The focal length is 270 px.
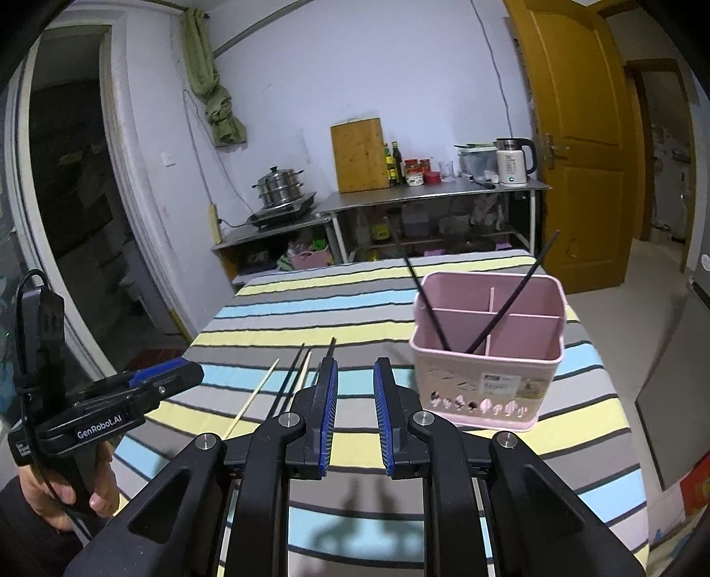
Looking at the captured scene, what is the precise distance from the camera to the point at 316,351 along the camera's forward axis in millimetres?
435

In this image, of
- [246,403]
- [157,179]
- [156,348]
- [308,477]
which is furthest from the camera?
[156,348]

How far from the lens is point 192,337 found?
142.1cm

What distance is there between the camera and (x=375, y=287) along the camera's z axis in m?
0.57

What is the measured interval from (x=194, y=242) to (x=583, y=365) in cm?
160.2

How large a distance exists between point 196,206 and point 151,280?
2.363 ft

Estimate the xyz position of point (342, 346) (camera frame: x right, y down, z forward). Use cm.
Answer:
(-1.6, 7.8, 43.2)

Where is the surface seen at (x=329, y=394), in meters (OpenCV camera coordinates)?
(-0.009, 0.035, 0.094)

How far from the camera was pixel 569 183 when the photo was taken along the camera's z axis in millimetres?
1017

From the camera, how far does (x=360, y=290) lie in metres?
0.57

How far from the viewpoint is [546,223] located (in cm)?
116.3

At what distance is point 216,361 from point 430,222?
1.42m

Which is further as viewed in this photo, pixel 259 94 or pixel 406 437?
pixel 259 94

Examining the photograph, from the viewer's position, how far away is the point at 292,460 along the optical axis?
0.07m

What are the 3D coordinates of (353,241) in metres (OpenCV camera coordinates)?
(0.002, -0.331, 1.588)

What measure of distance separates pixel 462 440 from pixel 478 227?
161.4cm

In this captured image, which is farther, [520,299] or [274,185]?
[274,185]

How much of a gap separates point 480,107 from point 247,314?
1654 millimetres

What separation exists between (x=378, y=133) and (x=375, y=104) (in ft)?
0.67

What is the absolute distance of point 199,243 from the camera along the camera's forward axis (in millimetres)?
1327

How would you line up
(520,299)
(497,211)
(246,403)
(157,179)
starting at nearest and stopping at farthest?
(520,299), (246,403), (157,179), (497,211)

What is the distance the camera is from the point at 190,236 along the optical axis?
1258 mm

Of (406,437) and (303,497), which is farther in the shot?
(303,497)
